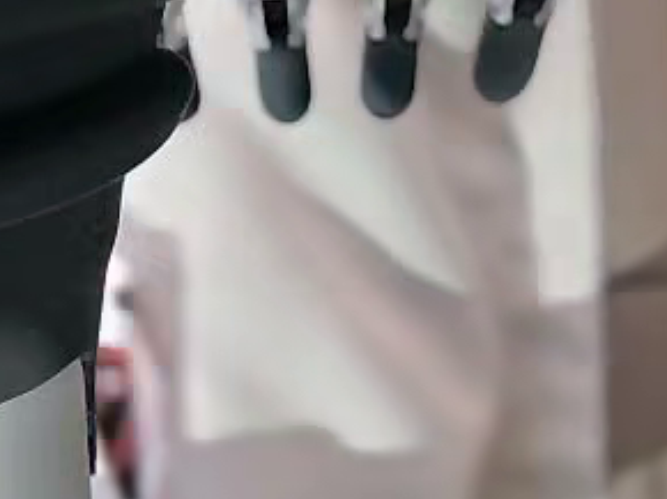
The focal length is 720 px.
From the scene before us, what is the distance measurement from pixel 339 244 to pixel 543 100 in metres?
0.15

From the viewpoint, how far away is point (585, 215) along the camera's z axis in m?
0.38

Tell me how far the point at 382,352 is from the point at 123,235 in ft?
0.42

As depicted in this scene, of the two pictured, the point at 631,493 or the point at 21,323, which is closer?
the point at 21,323

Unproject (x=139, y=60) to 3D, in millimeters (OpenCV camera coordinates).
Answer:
(-16, -16, 61)

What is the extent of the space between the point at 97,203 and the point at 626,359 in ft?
1.12

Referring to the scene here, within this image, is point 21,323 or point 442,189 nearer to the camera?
point 21,323

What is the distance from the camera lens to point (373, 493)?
300mm

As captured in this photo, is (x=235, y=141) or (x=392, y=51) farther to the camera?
(x=235, y=141)

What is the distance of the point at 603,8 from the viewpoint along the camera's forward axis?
40.2 cm

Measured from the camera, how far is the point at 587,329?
1.195 ft

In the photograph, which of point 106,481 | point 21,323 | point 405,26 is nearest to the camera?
point 21,323

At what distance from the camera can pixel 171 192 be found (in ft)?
1.06

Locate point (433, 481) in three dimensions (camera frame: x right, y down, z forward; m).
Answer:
(0.044, 0.104, 0.318)

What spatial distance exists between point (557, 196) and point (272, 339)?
17.2 cm

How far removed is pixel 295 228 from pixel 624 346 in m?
0.17

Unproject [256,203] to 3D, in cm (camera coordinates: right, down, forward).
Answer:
(-3.5, -2.0, 32.5)

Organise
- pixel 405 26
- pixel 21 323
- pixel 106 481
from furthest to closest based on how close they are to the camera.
pixel 106 481, pixel 405 26, pixel 21 323

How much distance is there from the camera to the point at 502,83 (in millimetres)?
179

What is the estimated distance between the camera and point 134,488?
29.1cm

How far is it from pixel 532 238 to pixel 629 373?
3.16 inches

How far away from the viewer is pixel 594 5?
1.325 ft

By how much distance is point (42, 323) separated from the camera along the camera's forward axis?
0.201ft
